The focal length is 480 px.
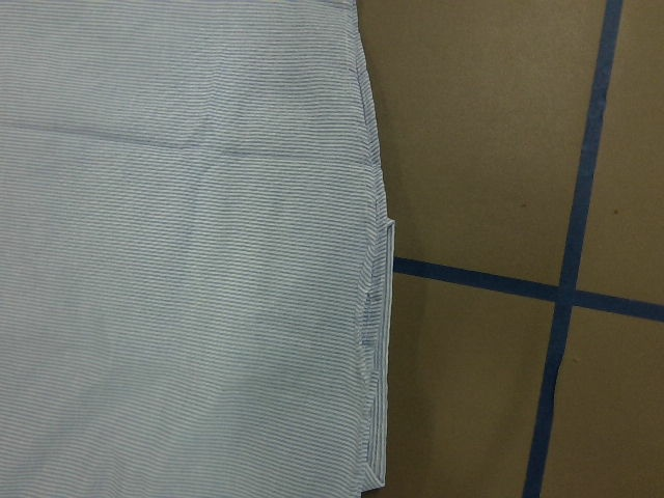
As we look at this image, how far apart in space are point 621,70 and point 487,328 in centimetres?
18.5

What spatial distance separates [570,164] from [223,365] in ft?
0.829

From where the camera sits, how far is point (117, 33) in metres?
0.347

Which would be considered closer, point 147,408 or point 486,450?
point 486,450

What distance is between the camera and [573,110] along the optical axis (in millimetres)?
304

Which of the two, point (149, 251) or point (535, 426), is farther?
point (149, 251)

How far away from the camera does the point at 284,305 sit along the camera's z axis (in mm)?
303

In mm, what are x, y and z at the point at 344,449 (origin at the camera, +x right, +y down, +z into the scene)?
(7, 122, 290)

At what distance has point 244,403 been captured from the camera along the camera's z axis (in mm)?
302

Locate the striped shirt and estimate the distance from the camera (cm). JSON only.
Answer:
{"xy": [177, 259], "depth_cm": 31.8}

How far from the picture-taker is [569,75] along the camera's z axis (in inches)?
12.08

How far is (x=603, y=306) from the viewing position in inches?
11.46

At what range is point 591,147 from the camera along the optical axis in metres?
0.301

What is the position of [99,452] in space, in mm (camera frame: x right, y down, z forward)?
(-155, 136, 316)

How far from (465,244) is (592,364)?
0.341 feet

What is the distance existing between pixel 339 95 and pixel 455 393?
0.668 ft

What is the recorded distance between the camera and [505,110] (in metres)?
0.310

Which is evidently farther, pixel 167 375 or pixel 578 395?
pixel 167 375
